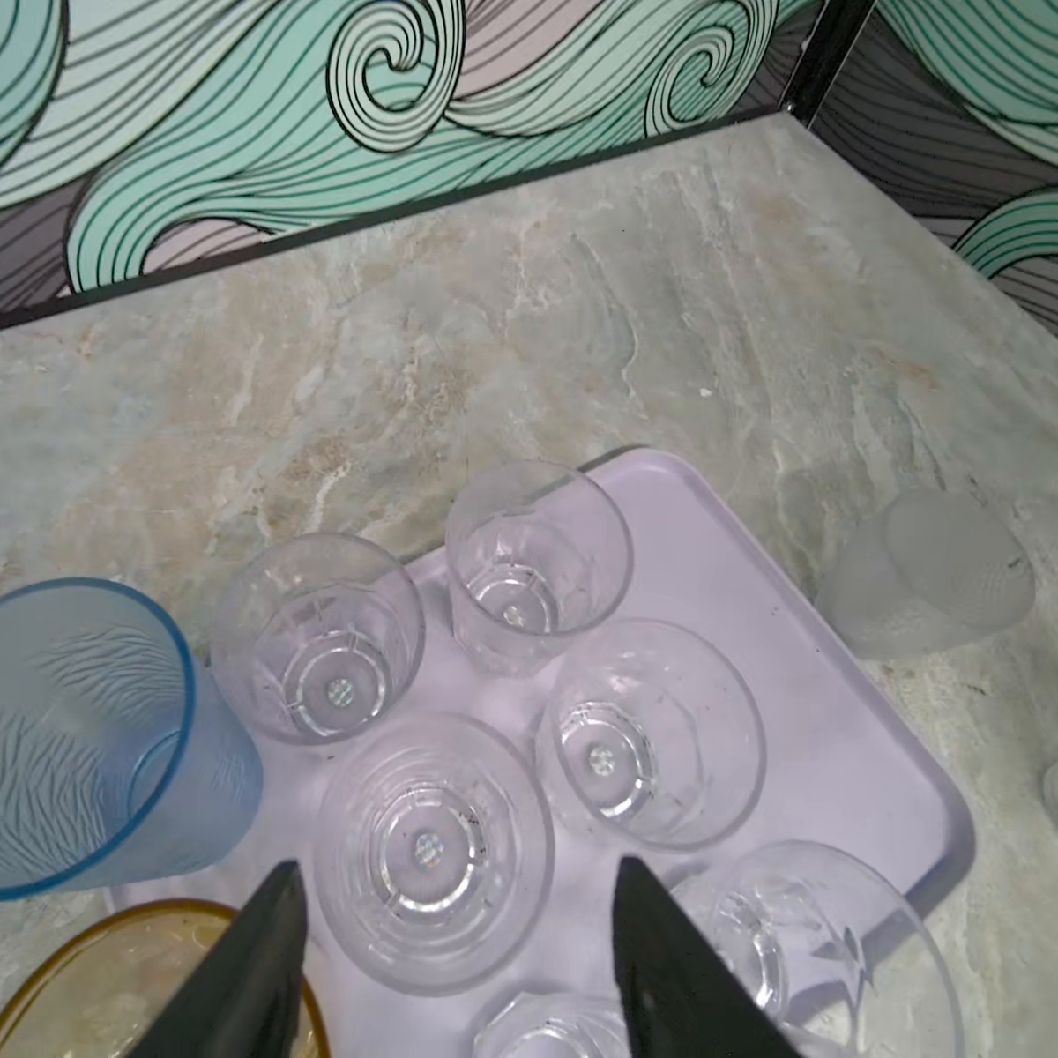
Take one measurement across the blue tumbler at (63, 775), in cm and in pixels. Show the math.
True span ≈ 8.5 cm
Endpoints: (37, 584), (80, 890)
Apparent span = √((80 - 37)² + (890 - 584)²) = 309 px
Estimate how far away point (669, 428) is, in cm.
41.9
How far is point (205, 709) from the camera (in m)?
0.182
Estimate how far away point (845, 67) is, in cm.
62.8
